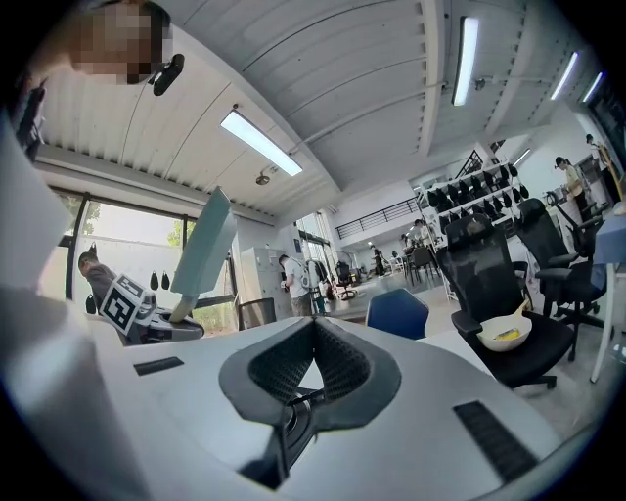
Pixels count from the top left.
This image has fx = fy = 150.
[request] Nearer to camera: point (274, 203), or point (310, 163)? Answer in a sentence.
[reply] Pretty sure it's point (310, 163).
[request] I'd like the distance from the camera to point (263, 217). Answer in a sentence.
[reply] It's roughly 3.52 m from the lens.
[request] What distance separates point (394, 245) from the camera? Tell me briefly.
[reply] Roughly 4.54 m from the viewpoint.
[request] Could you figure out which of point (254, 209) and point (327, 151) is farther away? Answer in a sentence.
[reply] Point (254, 209) lies farther out.
